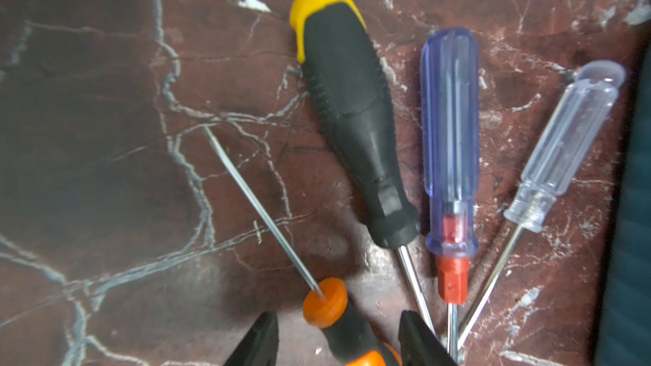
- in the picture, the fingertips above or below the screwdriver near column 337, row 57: below
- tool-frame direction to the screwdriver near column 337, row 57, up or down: up
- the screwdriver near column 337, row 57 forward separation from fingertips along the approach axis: 2cm
